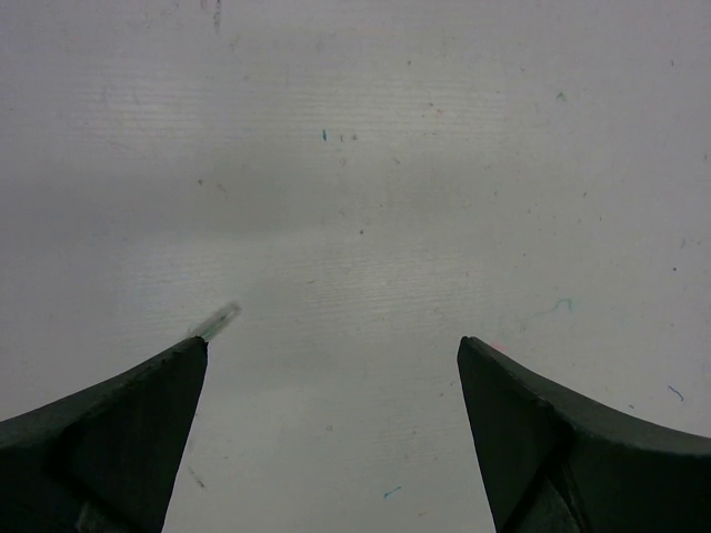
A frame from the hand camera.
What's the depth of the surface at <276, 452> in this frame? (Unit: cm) 30.9 cm
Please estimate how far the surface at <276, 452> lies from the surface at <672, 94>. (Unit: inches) 14.9 in
